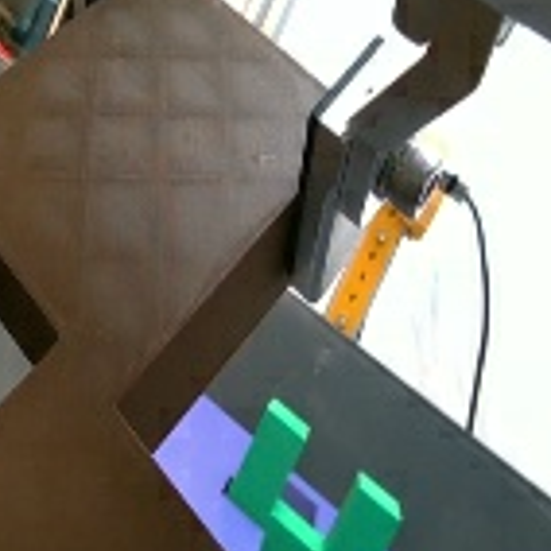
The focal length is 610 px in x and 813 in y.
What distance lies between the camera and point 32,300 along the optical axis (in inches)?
3.85

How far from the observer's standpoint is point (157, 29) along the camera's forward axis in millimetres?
132

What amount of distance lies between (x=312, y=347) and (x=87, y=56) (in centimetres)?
52.1

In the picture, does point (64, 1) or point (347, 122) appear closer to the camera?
point (347, 122)

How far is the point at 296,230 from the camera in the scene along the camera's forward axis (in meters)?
0.125

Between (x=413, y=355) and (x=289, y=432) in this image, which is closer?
(x=289, y=432)

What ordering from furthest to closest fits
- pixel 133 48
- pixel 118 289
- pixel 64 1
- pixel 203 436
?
pixel 64 1, pixel 203 436, pixel 133 48, pixel 118 289

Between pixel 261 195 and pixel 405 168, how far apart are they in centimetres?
2.6

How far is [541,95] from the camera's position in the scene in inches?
28.14

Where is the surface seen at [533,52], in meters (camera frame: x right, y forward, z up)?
(0.282, 0.722, 0.186)

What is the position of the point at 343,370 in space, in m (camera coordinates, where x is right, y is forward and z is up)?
(0.066, 0.630, -0.072)

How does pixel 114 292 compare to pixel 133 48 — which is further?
pixel 133 48

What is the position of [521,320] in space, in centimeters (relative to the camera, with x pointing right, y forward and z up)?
(26.3, 70.3, -3.7)

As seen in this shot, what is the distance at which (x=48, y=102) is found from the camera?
0.118 meters

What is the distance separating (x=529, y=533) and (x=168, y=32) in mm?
582

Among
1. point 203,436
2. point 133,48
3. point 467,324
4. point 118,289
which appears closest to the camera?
point 118,289

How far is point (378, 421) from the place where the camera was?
62.3 cm

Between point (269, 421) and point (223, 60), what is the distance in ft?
1.000

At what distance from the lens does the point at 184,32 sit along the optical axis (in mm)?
132

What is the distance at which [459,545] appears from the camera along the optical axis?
0.606 meters

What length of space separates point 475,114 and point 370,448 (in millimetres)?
313

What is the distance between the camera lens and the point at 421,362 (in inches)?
27.29

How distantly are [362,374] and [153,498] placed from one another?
55.6 centimetres
